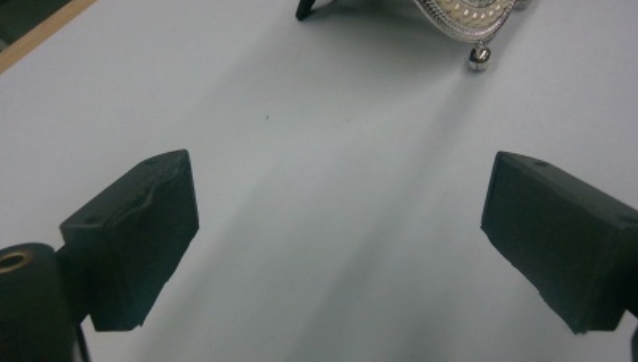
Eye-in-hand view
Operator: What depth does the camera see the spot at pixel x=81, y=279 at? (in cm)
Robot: The depth is 6.4 cm.
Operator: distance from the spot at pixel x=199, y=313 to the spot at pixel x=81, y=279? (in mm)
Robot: Roughly 83 mm in a straight line.
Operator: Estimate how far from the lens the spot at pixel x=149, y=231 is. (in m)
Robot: It's 0.074 m away.
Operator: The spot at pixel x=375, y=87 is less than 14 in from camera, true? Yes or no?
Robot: Yes
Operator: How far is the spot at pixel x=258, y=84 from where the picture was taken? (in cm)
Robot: I'd say 20.9 cm.
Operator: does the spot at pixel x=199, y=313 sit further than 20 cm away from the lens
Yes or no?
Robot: No
